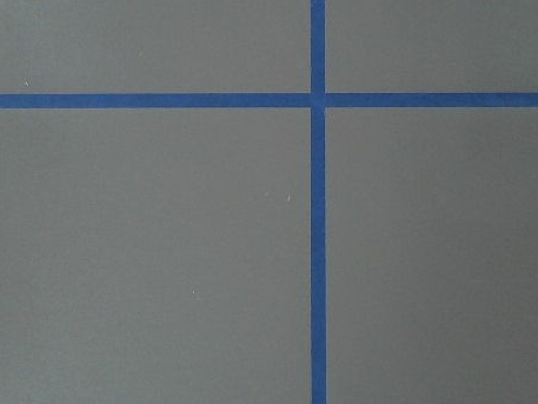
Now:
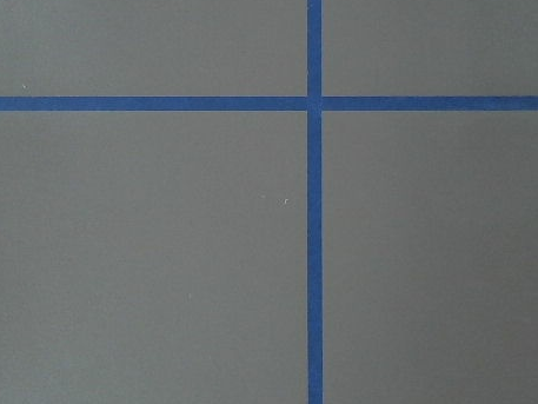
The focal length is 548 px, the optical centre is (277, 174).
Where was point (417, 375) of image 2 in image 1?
[421, 373]
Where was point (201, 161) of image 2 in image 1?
[204, 159]
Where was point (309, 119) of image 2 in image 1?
[312, 116]
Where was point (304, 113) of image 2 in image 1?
[307, 110]
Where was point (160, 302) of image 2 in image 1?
[163, 300]
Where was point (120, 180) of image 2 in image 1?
[123, 178]
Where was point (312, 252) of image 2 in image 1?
[315, 250]
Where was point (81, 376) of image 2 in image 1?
[84, 374]
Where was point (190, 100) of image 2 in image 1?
[192, 97]
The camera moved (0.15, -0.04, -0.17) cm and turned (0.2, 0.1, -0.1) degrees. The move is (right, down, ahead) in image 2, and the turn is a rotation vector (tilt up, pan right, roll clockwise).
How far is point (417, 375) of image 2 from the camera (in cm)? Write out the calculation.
Match in image 1: (421, 373)
Lens distortion: small
With the camera's turn undone = (421, 373) rotated by (-0.2, -0.1, 0.1) degrees = (420, 375)
Disparity in x = 420 - 417 = 3 px, too small to triangulate
Depth: about 36.6 cm
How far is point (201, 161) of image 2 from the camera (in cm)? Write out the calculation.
Match in image 1: (204, 159)
Lens distortion: small
With the camera's turn undone = (204, 159) rotated by (-0.2, -0.1, 0.1) degrees = (203, 161)
Disparity in x = 203 - 201 = 2 px, too small to triangulate
Depth: about 37.4 cm
